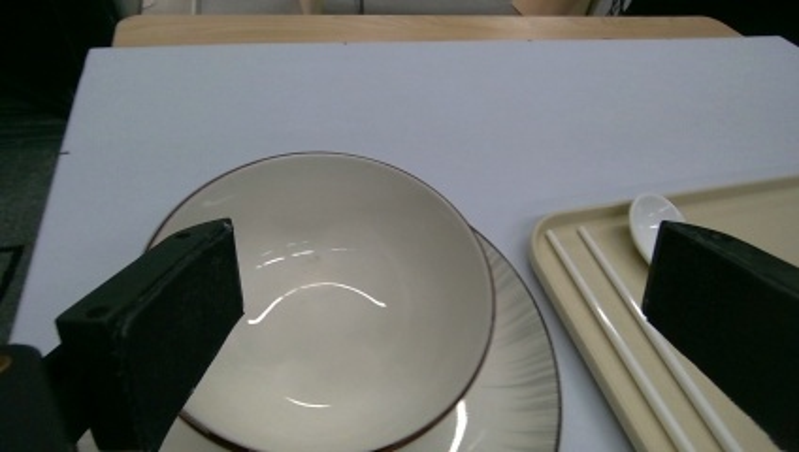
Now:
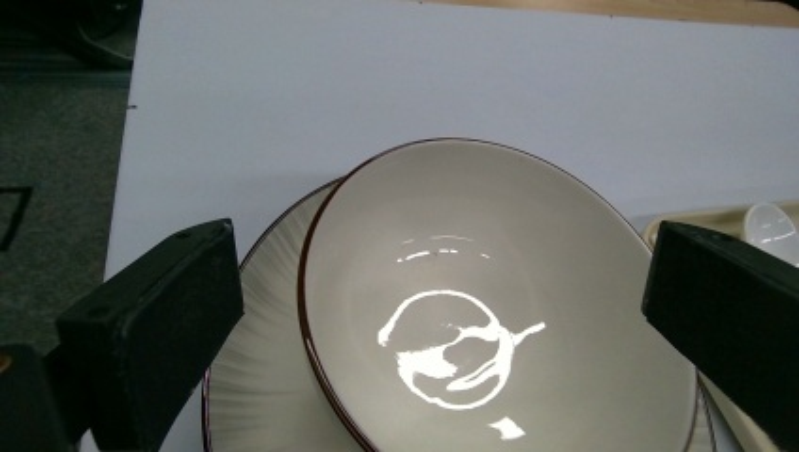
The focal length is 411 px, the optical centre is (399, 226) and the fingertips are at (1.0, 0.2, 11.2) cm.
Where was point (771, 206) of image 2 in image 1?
[656, 196]
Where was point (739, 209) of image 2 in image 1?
[628, 202]
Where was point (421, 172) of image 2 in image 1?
[282, 185]
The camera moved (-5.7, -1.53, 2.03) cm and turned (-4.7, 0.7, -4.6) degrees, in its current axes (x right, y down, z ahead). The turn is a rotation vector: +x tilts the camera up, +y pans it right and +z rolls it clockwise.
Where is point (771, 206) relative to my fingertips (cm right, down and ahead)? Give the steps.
Match in image 1: (656, 196)
Lens distortion: small
Corrected for the turn = (656, 196) rotated by (4.7, -0.7, 4.6) degrees = (654, 183)
Shift in x = 654 - 771 = -117 px
Pixels from centre = 654 - 399 = 255 px
Depth = (focal length * move right - pixels from centre * move ahead) / shift = (411 * (-5.7) - 255 * 2.03) / (-117) = (-2342.7 - 517.65) / (-117) = -2860.35 / (-117) = 24.4 cm
Right of the camera ~ 22.4 cm
Down from the camera ~ -1.2 cm
From the fingertips = (right, down, depth) - fingertips = (22.4, -1.2, 24.4) - (1.0, 0.2, 11.2) = (21.4, -1.4, 13.2) cm
Is that point where the fingertips would close? no
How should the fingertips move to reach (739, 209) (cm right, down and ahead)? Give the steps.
Match in image 1: (628, 202)
Lens distortion: small
Corrected for the turn = (628, 202) rotated by (4.7, -0.7, 4.6) degrees = (625, 187)
Shift in x = 625 - 739 = -114 px
Pixels from centre = 625 - 399 = 226 px
Depth = (focal length * move right - pixels from centre * move ahead) / shift = (411 * (-5.7) - 226 * 2.03) / (-114) = (-2342.7 - 458.78) / (-114) = -2801.48 / (-114) = 24.6 cm
Right of the camera ~ 20.6 cm
Down from the camera ~ -1.0 cm
From the fingertips = (right, down, depth) - fingertips = (20.6, -1.0, 24.6) - (1.0, 0.2, 11.2) = (19.6, -1.2, 13.4) cm
Is that point where the fingertips would close? no
